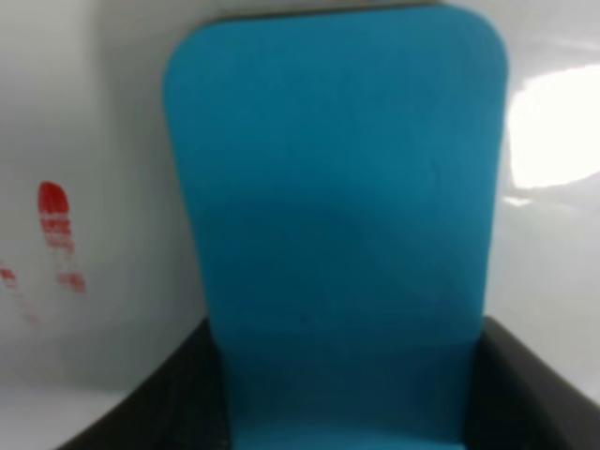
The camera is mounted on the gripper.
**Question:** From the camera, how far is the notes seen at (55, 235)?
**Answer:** About 111 millimeters.

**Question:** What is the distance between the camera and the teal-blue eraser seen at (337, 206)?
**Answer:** About 93 millimeters.

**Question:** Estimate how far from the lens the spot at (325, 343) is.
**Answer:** About 103 millimeters.

